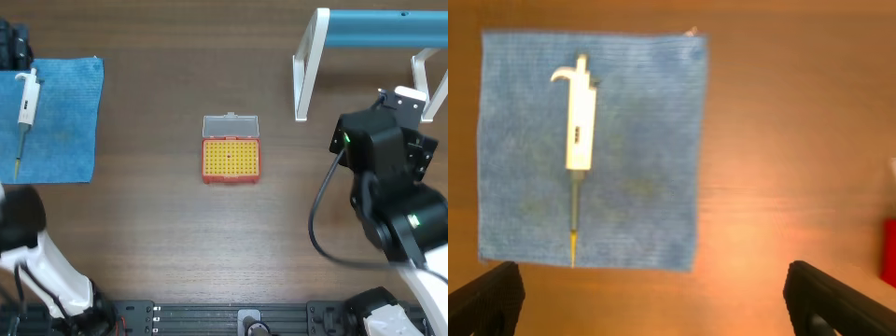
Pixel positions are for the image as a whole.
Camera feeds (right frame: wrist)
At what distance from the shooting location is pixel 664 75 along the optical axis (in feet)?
1.283

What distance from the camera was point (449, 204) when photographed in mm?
381

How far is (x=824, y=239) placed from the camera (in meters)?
0.418

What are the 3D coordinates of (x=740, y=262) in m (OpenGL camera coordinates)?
(0.091, -0.126, -0.412)

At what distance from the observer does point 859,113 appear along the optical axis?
41.3cm

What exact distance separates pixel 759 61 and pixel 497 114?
13.80 inches

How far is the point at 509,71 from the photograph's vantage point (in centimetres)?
37.8

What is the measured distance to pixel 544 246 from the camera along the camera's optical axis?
1.284ft

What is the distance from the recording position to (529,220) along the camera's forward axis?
38.8 cm

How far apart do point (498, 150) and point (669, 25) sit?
0.277m

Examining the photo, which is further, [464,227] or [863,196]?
[863,196]

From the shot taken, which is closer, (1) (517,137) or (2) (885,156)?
(1) (517,137)

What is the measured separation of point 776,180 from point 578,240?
0.274 metres

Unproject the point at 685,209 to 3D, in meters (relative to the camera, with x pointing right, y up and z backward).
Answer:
(0.017, -0.055, -0.402)

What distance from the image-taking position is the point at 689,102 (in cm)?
39.5

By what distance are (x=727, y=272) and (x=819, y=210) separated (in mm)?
147
